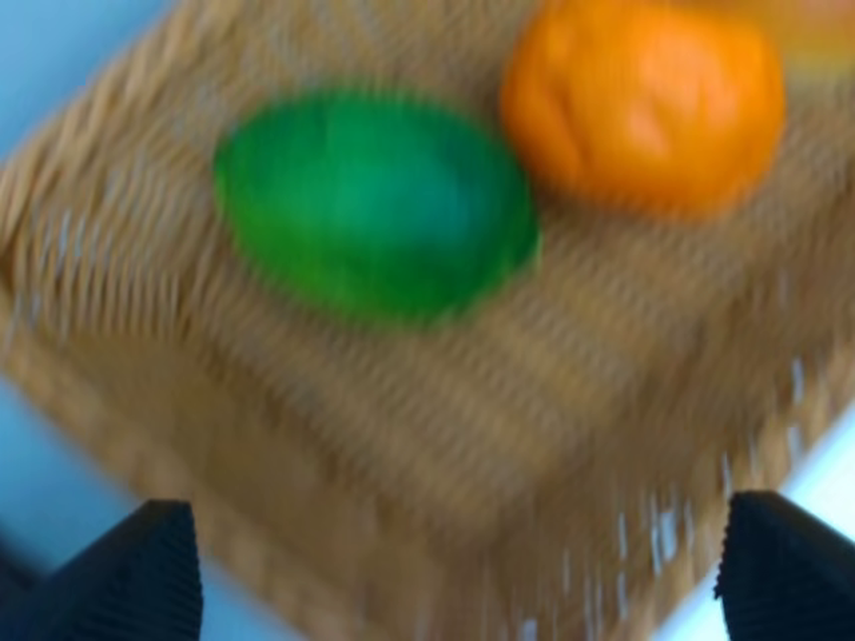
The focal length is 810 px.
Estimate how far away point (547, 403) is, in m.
0.252
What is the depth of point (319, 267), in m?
0.209
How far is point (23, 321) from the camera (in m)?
0.197
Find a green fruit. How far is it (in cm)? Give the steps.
Pixel: (374, 200)
Edge pixels: (218, 187), (538, 226)
Size in pixels = √((538 - 218)² + (226 - 187)²) = 322 px
True size ≈ 8.7 cm
Distance from the camera = focal length × true size / size in pixels = 810 × 8.7 / 322 = 21.9 cm
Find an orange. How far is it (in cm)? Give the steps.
Pixel: (648, 100)
Edge pixels: (503, 73), (781, 136)
Size in pixels = √((781 - 503)² + (136 - 73)²) = 285 px
True size ≈ 6.4 cm
Distance from the camera = focal length × true size / size in pixels = 810 × 6.4 / 285 = 18.2 cm
